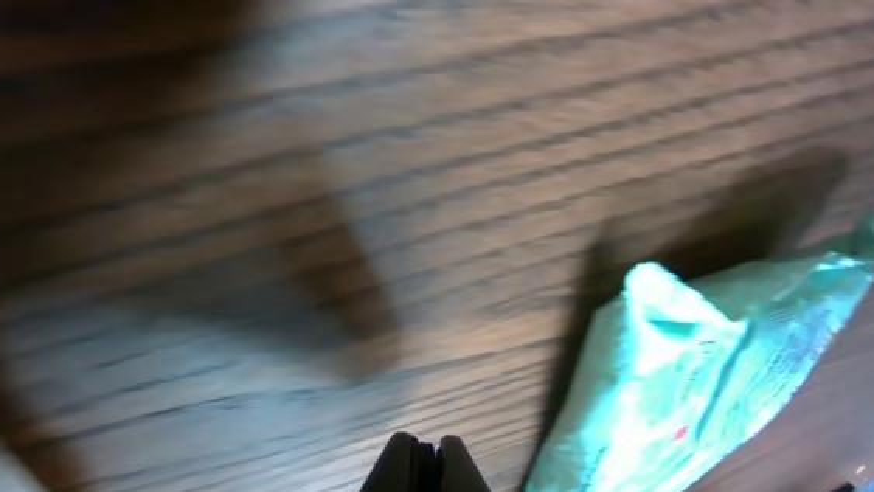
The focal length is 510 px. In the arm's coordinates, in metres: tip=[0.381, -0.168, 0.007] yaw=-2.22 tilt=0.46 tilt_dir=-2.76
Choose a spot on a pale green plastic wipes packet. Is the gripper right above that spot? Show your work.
Pale green plastic wipes packet: pixel (704, 349)
Spot straight below the gripper: (391, 396)
Gap right in the picture ~ 0.061 m
Gap up in the picture ~ 0.010 m
Picture right, in the arm's axes = (cos(yaw), sin(yaw)) = (cos(-2.22), sin(-2.22)) = (-0.605, -0.797)
Picture up, in the arm's axes = (-sin(yaw), cos(yaw)) = (0.797, -0.605)
Move = gap right * picture right + gap up * picture up = 0.061 * (-0.605, -0.797) + 0.010 * (0.797, -0.605) = (-0.029, -0.055) m
Target = tip + move = (0.381, -0.168) + (-0.029, -0.055) = (0.352, -0.223) m
Distance to move = sqrt((-0.029)**2 + (-0.055)**2) = 0.062 m
Lined up (within 0.02 m)? 0.062 >= 0.02, so no
